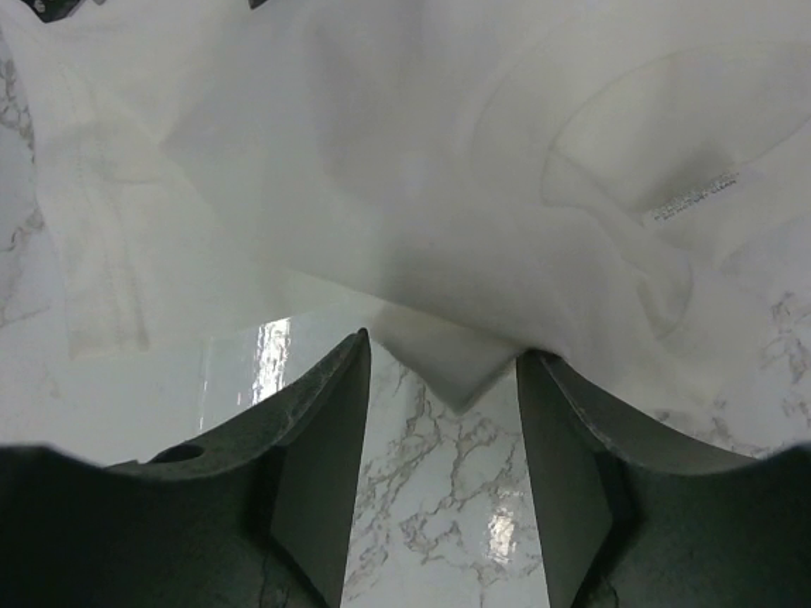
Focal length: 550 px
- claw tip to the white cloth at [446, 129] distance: 7cm
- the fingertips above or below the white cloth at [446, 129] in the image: below
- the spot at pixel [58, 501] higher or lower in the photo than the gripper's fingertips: lower
